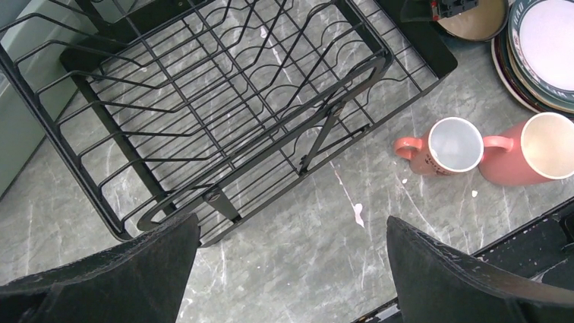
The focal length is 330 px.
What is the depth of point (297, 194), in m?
0.446
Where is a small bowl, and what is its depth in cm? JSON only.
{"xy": [476, 24], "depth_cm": 45.7}
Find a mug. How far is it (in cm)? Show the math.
Position in the image: (455, 156)
Edges: (410, 165), (480, 133)
Span in pixels = sqrt((480 - 410)**2 + (165 - 133)**2) = 77 px
Physical span ~ 9.2 cm
Depth = focal length * physical span / span in pixels = 330 * 9.2 / 77 = 39.4 cm
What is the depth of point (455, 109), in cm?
49.4
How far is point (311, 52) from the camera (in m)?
0.479
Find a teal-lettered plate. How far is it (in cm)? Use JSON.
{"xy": [567, 33], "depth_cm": 49.2}
